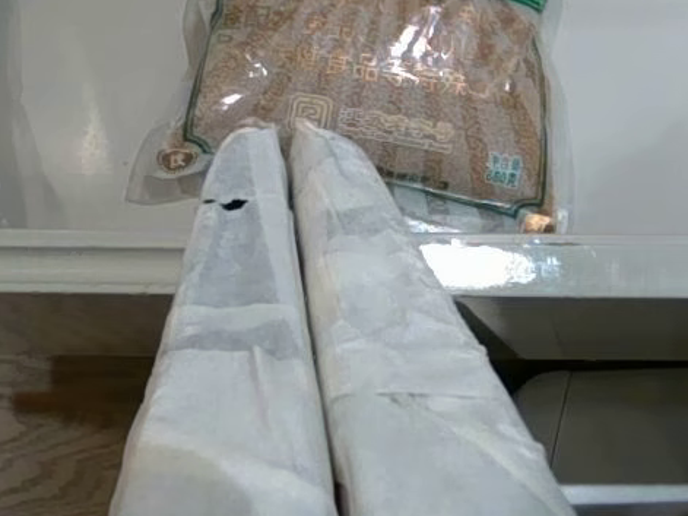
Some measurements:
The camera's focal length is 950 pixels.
the point at (438, 154) camera range (cm): 51.5
direct distance the point at (438, 154)–the point at (539, 260) (cm): 19.2
farther item, the point at (88, 94) vs the point at (539, 260): point at (88, 94)
distance camera to the point at (392, 126) (cm): 50.9
measured depth of the point at (589, 67) (cm): 58.5
depth to the point at (602, 309) (cm): 35.3
